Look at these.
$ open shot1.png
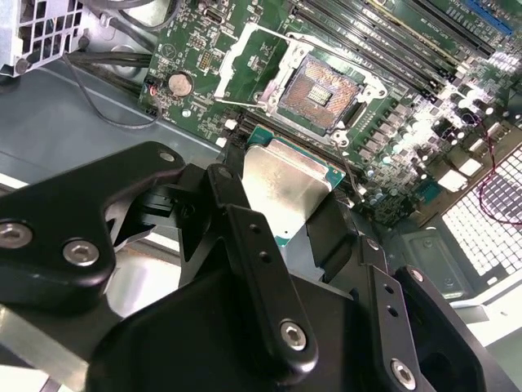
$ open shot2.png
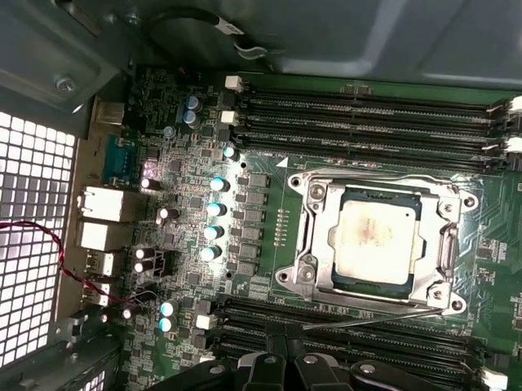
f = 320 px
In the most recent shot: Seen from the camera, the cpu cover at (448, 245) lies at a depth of 17 centimeters.
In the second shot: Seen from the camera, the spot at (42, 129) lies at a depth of 15 centimeters.
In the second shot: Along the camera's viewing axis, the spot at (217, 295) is 19 centimeters out.
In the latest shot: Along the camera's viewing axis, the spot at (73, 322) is 18 centimeters out.
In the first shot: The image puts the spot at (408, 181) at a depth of 34 centimeters.
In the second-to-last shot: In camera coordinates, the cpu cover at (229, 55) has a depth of 22 centimeters.
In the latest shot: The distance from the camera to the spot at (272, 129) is 19 centimeters.
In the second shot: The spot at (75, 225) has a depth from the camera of 18 centimeters.
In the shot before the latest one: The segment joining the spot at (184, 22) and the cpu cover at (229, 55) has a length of 7 centimeters.
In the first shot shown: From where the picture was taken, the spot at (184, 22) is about 26 centimeters away.
